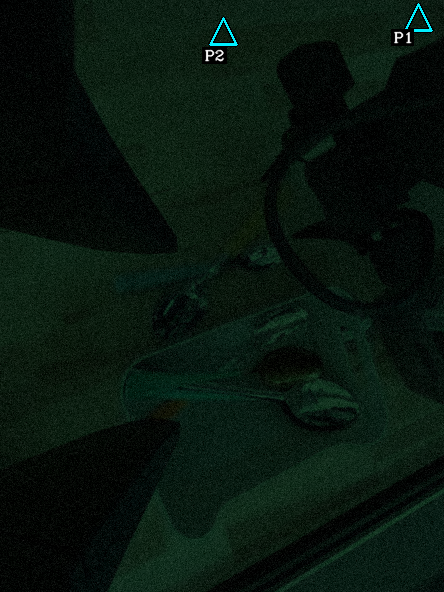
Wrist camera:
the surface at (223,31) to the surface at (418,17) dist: 24.1 cm
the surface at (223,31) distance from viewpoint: 38.1 cm
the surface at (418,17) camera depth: 45.6 cm
